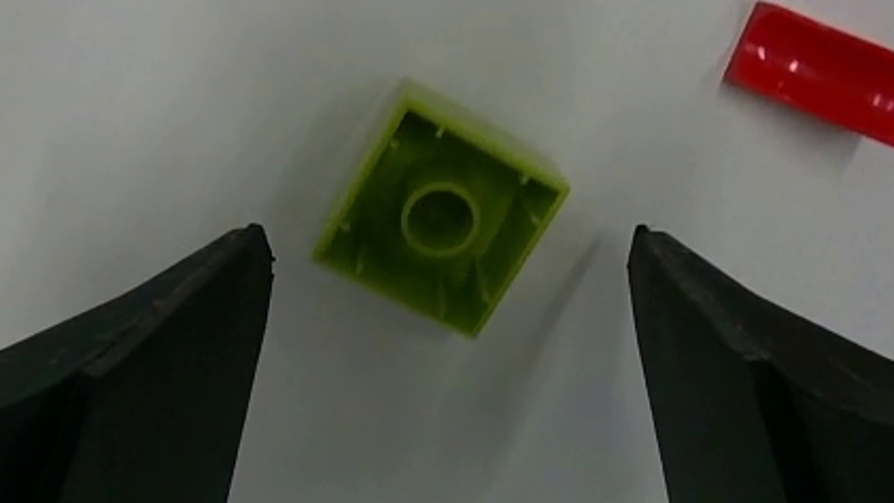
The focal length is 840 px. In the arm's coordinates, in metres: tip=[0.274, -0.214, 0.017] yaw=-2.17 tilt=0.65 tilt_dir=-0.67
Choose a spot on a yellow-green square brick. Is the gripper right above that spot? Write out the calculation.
Yellow-green square brick: pixel (444, 211)
Spot straight below the gripper: (446, 250)
Gap right in the image: about 0.000 m
Gap up in the image: about 0.009 m
Image right, in the arm's axes = (cos(yaw), sin(yaw)) = (cos(-2.17), sin(-2.17)) = (-0.564, -0.826)
Image up, in the arm's axes = (-sin(yaw), cos(yaw)) = (0.826, -0.564)
Move = gap right * image right + gap up * image up = 0.000 * (-0.564, -0.826) + 0.009 * (0.826, -0.564) = (0.007, -0.005) m
New position = tip + move = (0.274, -0.214) + (0.007, -0.005) = (0.281, -0.219) m
Length of the move = sqrt(0.007^2 + (-0.005)^2) = 0.009 m
Lined up (within 0.02 m)? 0.009 < 0.02, so yes
